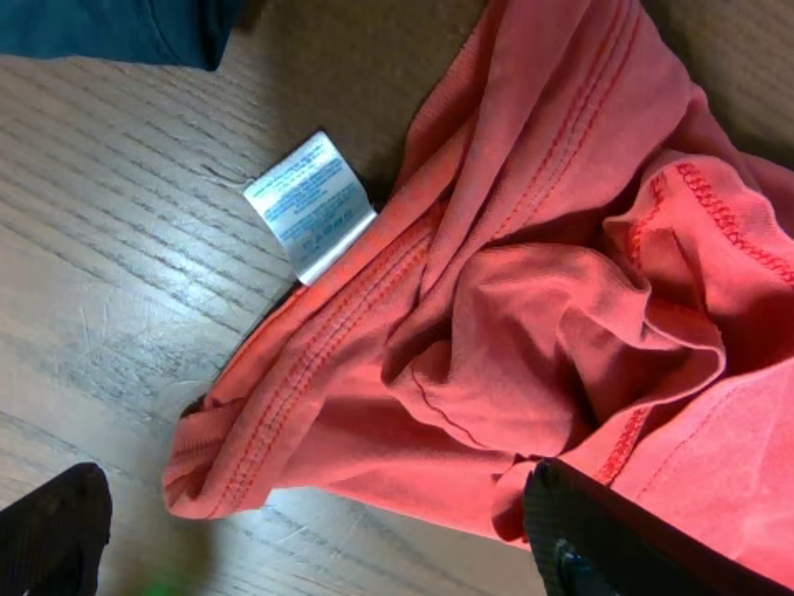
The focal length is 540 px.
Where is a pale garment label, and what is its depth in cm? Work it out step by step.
Pixel: (308, 199)
Edges: (279, 163), (345, 250)
Size in pixels = sqrt((345 - 279)**2 + (250 - 163)**2) = 109 px
Actual size ~ 3.4 cm
Distance from the camera = focal length * actual size / size in pixels = 540 * 3.4 / 109 = 16.8 cm
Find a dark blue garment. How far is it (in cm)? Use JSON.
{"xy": [154, 32], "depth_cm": 12.3}
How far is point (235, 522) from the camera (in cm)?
22.7
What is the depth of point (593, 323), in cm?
15.8
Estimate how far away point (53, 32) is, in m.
0.123
